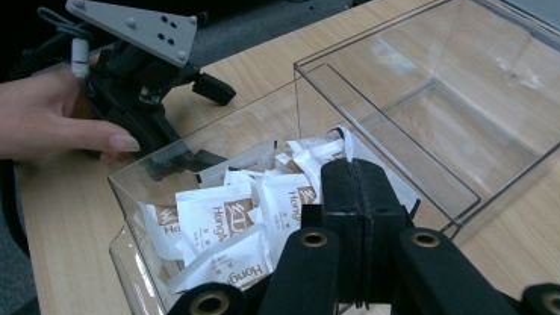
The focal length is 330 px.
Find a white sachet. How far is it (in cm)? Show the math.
Position in the image: (215, 208)
Endpoints: (182, 228), (250, 218)
Apparent size = √((250 - 182)² + (228 - 218)²) = 69 px
True size ≈ 4.3 cm
Depth = focal length × true size / apparent size = 330 × 4.3 / 69 = 20.6 cm
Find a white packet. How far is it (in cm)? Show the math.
Position in the image: (235, 262)
Endpoints: (180, 292), (268, 247)
Apparent size = √((268 - 180)² + (292 - 247)²) = 99 px
True size ≈ 5.2 cm
Depth = focal length × true size / apparent size = 330 × 5.2 / 99 = 17.3 cm
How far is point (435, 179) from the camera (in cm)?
18.6
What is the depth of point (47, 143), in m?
0.246
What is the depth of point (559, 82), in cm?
27.5
